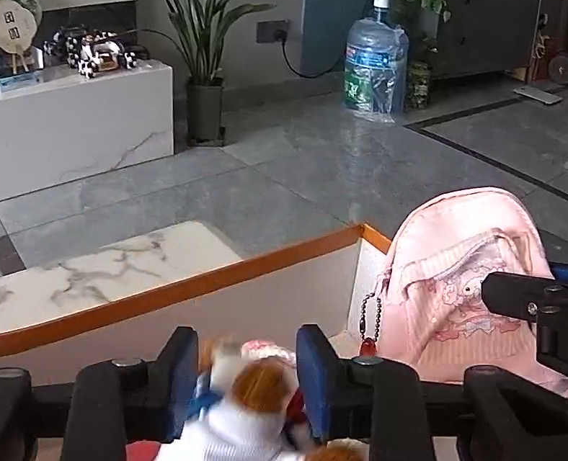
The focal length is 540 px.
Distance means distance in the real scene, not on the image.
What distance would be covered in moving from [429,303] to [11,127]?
1443 millimetres

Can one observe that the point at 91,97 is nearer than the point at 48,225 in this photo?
No

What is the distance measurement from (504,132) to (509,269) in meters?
2.285

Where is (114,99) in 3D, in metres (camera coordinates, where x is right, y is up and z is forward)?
(-0.509, 0.397, 1.540)

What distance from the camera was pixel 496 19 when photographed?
261.4cm

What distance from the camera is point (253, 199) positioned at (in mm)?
1575

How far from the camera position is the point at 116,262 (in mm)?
551

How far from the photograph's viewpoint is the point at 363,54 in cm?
214.9

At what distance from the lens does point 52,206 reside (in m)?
1.448

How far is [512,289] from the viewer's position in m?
0.196

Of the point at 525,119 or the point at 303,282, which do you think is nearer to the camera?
the point at 303,282

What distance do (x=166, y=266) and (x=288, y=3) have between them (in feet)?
6.223

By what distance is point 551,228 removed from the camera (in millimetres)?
1545

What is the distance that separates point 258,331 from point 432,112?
2196 millimetres

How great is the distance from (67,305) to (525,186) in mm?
1700

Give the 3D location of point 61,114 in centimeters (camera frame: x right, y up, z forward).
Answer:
(-64.5, 33.6, 145.0)

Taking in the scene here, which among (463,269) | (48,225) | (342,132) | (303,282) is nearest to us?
(463,269)

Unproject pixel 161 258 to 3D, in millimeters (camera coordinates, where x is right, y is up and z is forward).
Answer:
(-130, -31, 565)

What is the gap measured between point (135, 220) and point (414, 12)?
167.6cm

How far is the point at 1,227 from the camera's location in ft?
4.370

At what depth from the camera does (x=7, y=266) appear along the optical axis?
120.0 cm

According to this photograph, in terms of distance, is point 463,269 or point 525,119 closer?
point 463,269

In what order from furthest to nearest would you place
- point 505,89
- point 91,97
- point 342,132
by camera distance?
point 505,89, point 342,132, point 91,97
